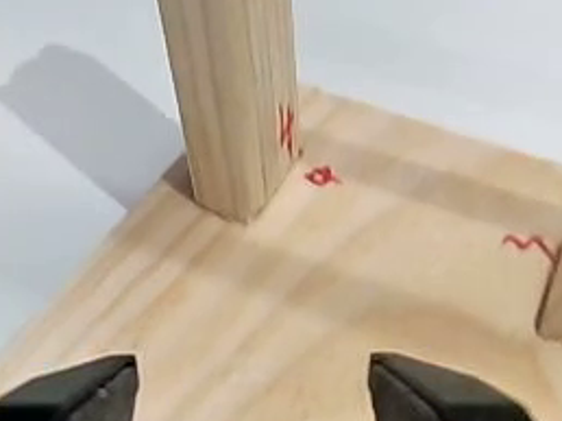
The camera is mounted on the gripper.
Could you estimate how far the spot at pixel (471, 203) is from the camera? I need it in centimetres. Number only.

19.2

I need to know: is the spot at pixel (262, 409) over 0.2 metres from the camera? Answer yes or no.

No

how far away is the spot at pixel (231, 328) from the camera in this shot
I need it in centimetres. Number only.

15.6

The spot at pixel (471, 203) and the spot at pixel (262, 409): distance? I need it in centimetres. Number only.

8.9

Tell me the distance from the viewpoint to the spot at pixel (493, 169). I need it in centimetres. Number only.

20.4

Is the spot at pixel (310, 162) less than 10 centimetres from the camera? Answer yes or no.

No

